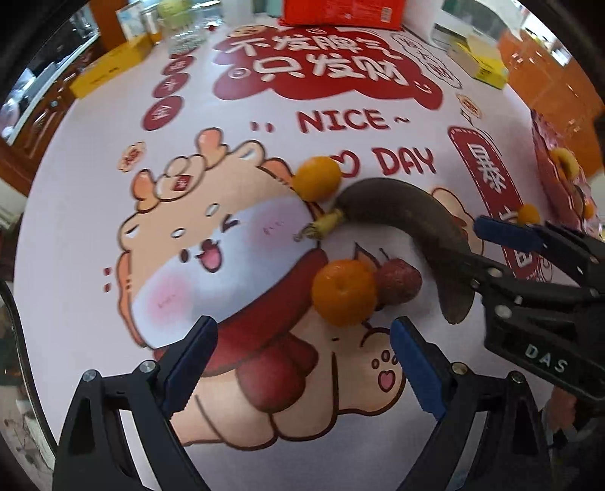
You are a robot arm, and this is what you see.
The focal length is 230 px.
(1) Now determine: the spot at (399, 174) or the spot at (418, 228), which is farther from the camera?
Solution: The spot at (399, 174).
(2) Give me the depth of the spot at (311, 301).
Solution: 0.153 m.
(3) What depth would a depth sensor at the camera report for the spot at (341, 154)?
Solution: 0.186 m.
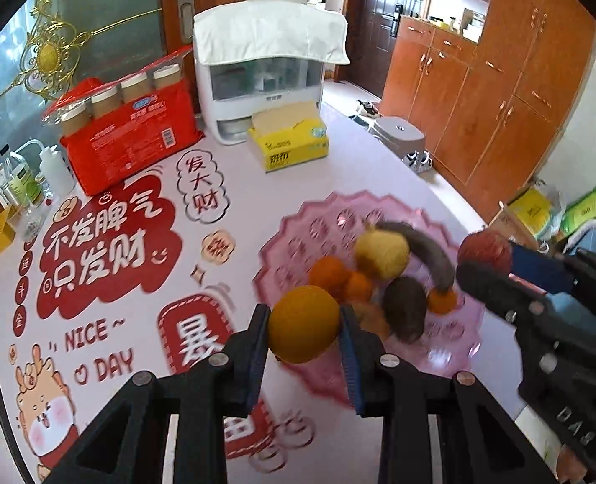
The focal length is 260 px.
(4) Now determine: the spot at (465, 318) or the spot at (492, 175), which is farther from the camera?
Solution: The spot at (492, 175).
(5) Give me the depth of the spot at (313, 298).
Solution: 0.107 m.
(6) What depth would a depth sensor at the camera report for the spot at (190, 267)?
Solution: 0.340 m.
